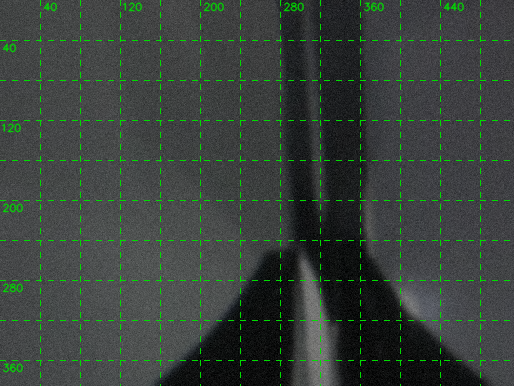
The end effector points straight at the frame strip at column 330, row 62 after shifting 0.002 metres right and 0.051 metres up.
